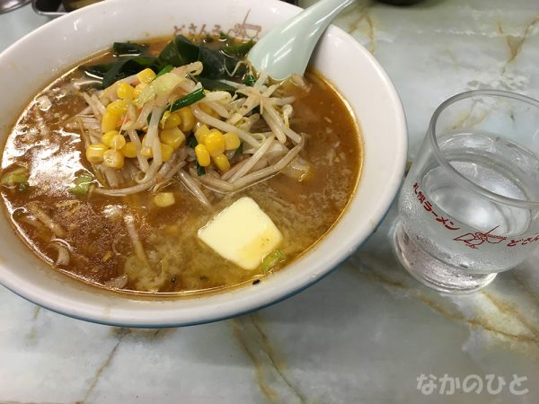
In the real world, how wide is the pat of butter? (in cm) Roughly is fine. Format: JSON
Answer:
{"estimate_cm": 3}
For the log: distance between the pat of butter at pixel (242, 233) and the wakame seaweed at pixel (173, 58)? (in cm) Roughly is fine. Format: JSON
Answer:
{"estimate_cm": 13}
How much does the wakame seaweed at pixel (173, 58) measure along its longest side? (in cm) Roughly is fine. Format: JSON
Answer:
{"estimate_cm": 10}
